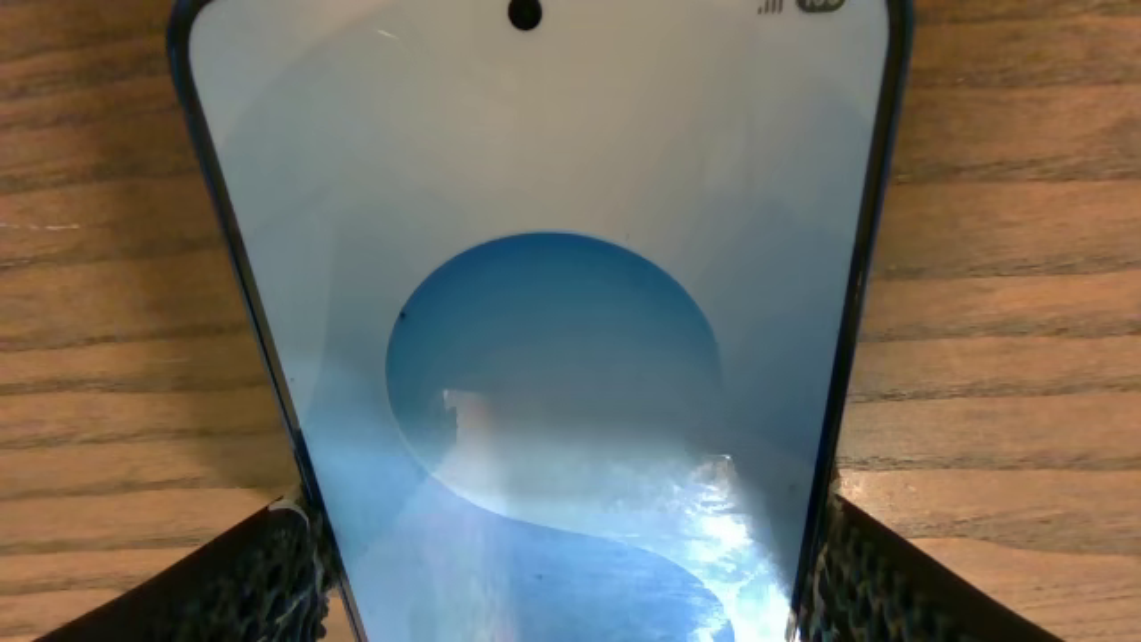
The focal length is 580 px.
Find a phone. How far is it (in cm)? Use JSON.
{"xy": [548, 188], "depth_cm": 6.7}
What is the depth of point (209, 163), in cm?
6.9
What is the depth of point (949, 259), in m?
0.075
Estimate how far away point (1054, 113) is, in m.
0.067
